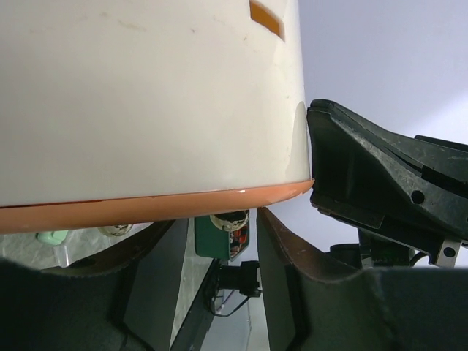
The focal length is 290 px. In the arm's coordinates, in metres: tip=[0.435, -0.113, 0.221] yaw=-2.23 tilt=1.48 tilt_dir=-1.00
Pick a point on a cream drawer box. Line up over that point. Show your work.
Cream drawer box: pixel (146, 95)
Where the gripper would land: (221, 211)
Gap right in the image ≈ -0.091 m
Gap up in the image ≈ 0.008 m
Image right, in the arm's axes = (cos(yaw), sin(yaw)) = (cos(-2.23), sin(-2.23)) = (-0.612, -0.790)
Image up, in the arm's axes = (-sin(yaw), cos(yaw)) = (0.790, -0.612)
Move = gap right × image right + gap up × image up = -0.091 × (-0.612, -0.790) + 0.008 × (0.790, -0.612) = (0.062, 0.067) m
Target = tip + move = (0.435, -0.113) + (0.062, 0.067) = (0.497, -0.046) m
Distance to move = √(0.062² + 0.067²) = 0.091 m
Lined up before the move (within 0.02 m)? 0.091 ≥ 0.02, so no
